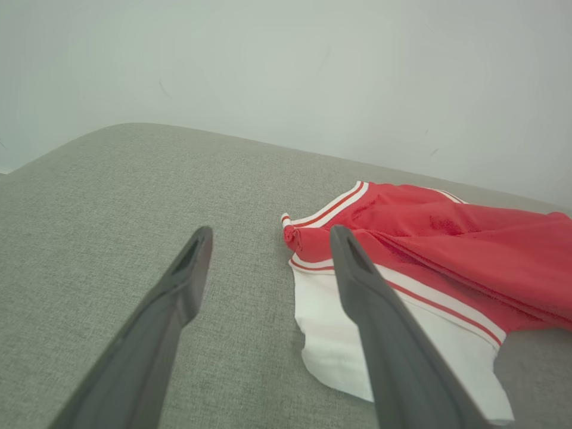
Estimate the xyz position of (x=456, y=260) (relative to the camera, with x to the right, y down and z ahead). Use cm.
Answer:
(13.9, 3.7, 23.7)

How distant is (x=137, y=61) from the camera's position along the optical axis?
0.57 m

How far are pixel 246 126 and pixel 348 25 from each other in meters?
0.27

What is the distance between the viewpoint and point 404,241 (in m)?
0.25

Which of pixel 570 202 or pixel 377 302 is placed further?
pixel 570 202

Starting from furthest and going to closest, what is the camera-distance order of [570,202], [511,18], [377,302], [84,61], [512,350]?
[570,202], [84,61], [511,18], [512,350], [377,302]

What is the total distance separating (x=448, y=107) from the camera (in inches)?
22.93

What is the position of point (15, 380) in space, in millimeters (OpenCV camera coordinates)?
(-150, 92, 138)

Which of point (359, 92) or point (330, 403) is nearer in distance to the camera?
point (330, 403)

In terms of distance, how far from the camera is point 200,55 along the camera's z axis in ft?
1.83

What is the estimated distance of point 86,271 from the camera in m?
0.20

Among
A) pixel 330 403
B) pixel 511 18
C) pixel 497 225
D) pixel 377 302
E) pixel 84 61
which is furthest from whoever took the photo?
pixel 84 61

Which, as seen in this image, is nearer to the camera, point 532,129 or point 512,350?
point 512,350

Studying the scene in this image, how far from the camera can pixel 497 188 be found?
25.86 inches

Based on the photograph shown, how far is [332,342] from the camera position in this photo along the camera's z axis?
0.18m

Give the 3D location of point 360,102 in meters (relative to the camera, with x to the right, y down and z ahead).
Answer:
(0.149, -0.225, 0.588)

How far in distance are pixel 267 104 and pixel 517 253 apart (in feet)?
1.62

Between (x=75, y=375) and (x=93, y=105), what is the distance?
25.67 inches

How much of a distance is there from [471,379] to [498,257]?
114 millimetres

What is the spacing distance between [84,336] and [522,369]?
29.4 cm

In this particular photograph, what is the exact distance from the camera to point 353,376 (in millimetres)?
168

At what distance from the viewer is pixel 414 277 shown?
24.1 centimetres

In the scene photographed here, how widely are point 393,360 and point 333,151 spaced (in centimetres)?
60.4
